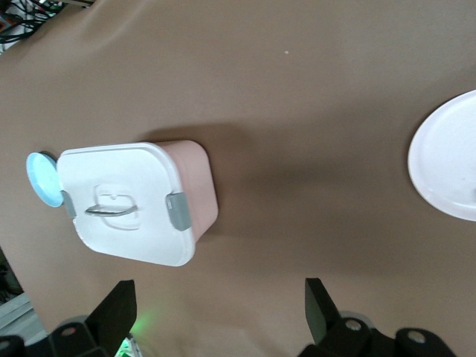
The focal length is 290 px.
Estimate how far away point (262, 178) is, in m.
0.56
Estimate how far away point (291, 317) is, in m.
0.65
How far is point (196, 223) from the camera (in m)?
0.53
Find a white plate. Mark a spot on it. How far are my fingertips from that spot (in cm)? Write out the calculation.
Where the fingertips would meet: at (220, 284), depth ~ 16.4 cm
White plate: at (442, 155), depth ~ 40.6 cm
Ahead = object depth - fingertip depth = 40.6 - 16.4 = 24.2 cm
Right of the fingertips ~ 29.9 cm
Down from the fingertips ~ -9.4 cm
Total distance = sqrt(ahead**2 + right**2 + down**2) = sqrt(24.2**2 + 29.9**2 + (-9.4)**2) = 39.6 cm
